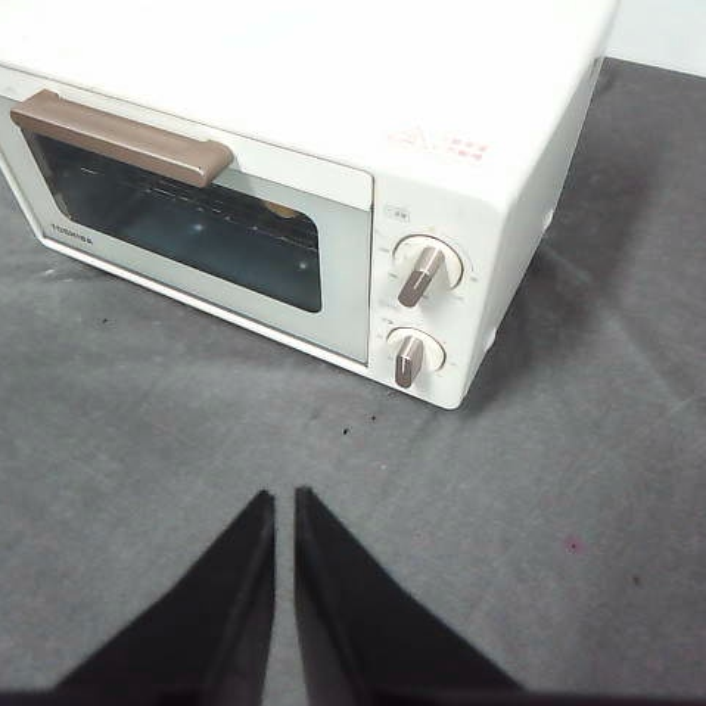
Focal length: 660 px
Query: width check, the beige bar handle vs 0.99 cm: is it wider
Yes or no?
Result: Yes
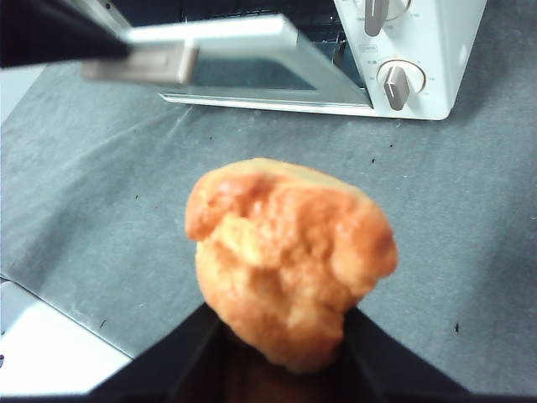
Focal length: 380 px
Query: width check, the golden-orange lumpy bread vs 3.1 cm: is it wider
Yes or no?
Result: Yes
